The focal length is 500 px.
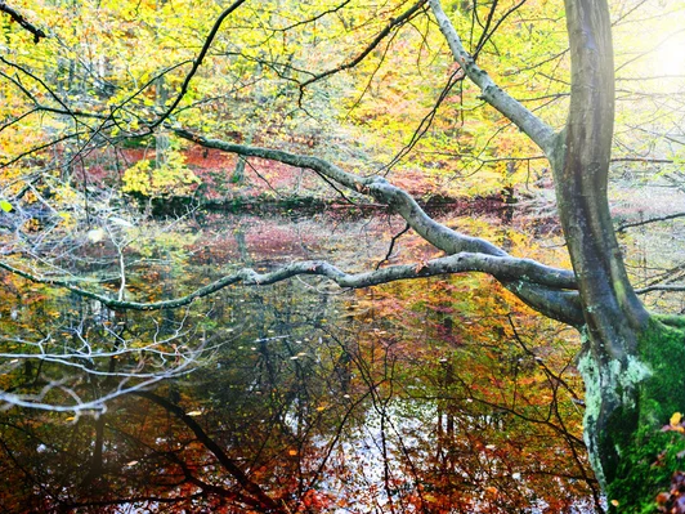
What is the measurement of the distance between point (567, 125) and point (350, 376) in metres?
3.99

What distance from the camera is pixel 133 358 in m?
6.25

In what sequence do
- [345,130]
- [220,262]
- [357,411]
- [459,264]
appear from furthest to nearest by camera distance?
1. [345,130]
2. [220,262]
3. [357,411]
4. [459,264]

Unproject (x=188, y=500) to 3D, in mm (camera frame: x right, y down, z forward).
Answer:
(-1131, 1791, 3714)

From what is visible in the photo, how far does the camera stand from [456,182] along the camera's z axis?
14.7 m

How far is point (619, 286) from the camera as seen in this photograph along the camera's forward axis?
8.47 ft

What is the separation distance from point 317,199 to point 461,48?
640 inches

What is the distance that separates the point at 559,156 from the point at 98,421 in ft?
15.1

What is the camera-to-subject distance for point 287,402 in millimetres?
5207

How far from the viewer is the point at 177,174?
16.4 metres

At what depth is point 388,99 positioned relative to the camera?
13103 mm

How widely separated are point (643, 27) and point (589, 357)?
524 cm

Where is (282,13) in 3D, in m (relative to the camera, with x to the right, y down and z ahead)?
(-0.56, -2.30, 4.76)

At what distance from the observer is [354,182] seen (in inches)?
148

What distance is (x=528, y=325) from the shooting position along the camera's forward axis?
7593 millimetres

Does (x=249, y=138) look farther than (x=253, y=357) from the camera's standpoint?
Yes

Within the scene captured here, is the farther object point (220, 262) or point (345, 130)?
point (345, 130)

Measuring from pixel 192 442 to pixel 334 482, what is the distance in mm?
1407

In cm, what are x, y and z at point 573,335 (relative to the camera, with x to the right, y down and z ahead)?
(329, 112, 710)

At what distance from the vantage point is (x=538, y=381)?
5.55 metres

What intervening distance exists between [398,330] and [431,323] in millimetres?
603

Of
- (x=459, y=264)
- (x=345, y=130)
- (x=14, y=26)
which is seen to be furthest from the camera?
(x=345, y=130)
